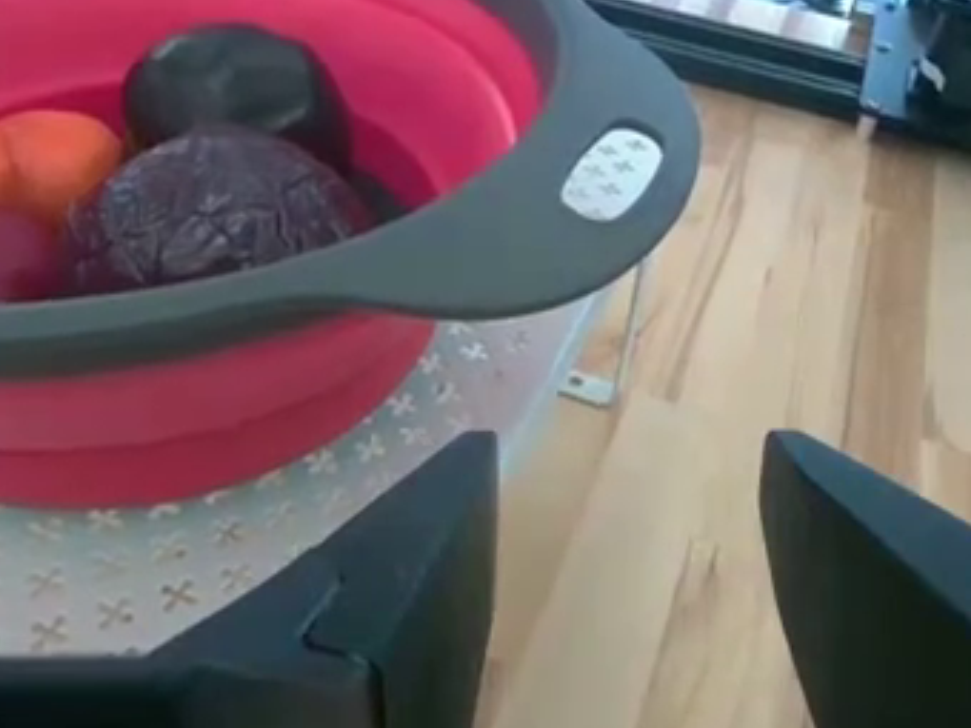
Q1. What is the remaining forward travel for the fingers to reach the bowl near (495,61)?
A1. 13.4cm

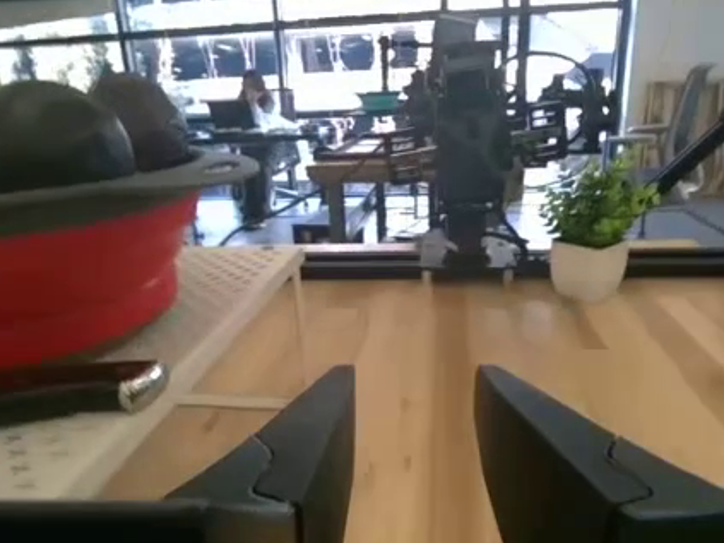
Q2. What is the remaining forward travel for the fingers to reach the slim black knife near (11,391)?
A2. 8.3cm

